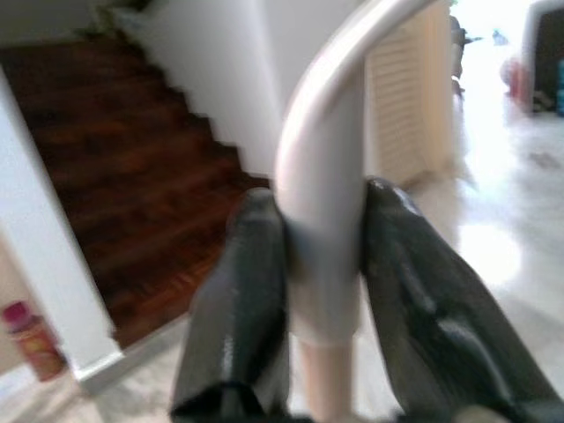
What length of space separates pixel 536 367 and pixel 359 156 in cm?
5.6

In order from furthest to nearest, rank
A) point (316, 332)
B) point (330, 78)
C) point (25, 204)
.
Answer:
point (25, 204)
point (316, 332)
point (330, 78)

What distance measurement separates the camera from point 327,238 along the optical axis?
80 mm

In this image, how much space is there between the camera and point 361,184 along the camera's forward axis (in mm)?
79

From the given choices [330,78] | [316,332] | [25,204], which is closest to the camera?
[330,78]

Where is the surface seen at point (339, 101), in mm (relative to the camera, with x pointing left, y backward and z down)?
(-11, -68, -20)

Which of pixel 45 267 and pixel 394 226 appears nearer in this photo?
pixel 394 226

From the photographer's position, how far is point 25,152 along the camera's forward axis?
2.971ft

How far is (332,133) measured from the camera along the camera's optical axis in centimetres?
7.1

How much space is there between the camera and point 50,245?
94.6 centimetres

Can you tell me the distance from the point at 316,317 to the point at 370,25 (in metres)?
0.07

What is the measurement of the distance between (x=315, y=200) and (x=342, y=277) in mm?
23

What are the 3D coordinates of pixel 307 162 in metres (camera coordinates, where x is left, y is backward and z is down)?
(-0.005, -0.074, -0.009)

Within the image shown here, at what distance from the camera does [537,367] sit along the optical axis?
72 mm

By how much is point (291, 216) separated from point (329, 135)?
1.9 centimetres

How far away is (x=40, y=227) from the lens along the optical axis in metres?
0.93

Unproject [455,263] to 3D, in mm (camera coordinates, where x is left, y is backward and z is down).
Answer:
(-32, -66, 11)

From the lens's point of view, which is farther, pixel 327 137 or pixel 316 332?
pixel 316 332

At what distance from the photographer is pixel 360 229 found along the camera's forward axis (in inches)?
3.20

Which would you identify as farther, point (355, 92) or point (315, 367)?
point (315, 367)

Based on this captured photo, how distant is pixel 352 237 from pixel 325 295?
0.057 ft

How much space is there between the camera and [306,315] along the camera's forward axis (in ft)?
0.31
